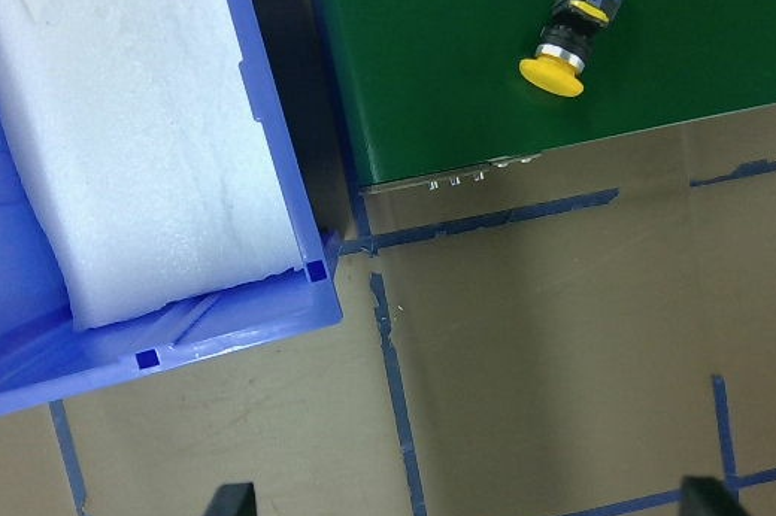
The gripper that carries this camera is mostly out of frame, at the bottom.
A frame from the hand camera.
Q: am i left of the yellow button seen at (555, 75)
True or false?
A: true
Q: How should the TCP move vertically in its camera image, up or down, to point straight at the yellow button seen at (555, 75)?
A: To line up on the yellow button seen at (555, 75), the camera view shows the gripper should go up.
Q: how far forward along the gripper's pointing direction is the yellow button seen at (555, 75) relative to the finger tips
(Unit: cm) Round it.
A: Looking down the gripper's axis, the fingertips are behind the yellow button seen at (555, 75) by 24 cm.
